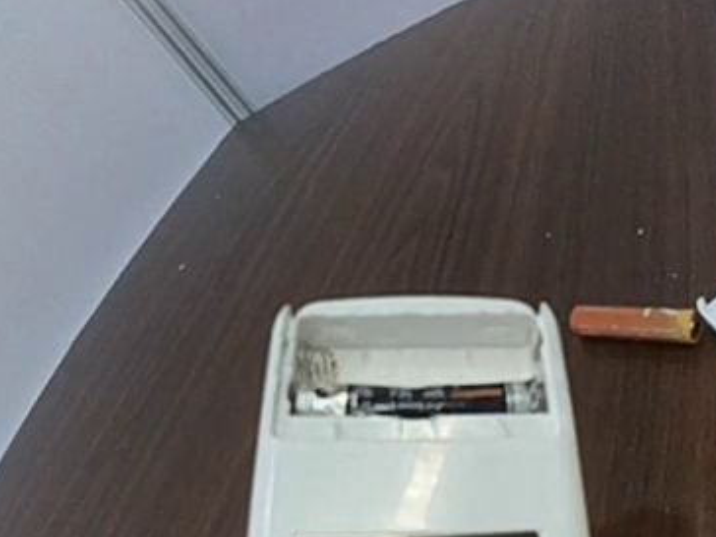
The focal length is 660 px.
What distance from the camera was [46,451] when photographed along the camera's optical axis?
0.459 m

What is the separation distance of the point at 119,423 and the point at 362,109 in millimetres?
315

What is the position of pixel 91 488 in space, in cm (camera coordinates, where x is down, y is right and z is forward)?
(12.7, -16.2, 36.0)

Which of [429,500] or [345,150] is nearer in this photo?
[429,500]

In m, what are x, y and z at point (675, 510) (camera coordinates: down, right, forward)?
(0.060, 0.079, 0.144)

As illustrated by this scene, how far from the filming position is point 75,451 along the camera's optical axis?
1.357 ft

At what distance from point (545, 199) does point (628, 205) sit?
1.77 inches

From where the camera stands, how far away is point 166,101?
80.3 cm

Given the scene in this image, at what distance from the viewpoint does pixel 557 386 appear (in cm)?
11.0

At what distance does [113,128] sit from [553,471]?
73.8 cm

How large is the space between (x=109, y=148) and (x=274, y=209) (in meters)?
0.334

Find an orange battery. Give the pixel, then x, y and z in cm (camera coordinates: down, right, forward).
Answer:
[634, 323], at (1.6, 8.4, 18.8)

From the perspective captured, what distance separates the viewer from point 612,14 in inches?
15.40

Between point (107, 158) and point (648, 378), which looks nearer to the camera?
point (648, 378)

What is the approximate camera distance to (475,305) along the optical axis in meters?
0.128

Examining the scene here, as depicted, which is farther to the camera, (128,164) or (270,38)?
(270,38)

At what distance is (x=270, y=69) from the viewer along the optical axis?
833 millimetres

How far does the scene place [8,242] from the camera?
606 millimetres
